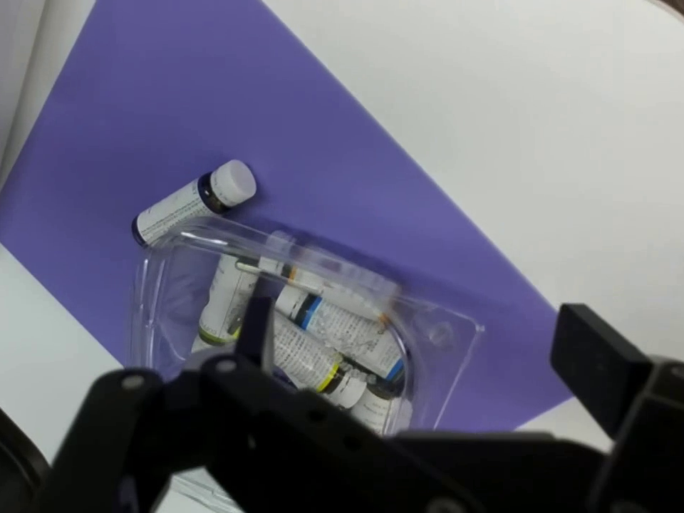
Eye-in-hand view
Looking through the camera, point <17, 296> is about 39 cm away.
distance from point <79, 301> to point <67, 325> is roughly 3 cm
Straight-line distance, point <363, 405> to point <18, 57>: 28 cm.
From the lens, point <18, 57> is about 29 cm away.
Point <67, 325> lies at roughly 38 cm from the camera.
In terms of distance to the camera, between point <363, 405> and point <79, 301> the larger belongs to point <79, 301>.
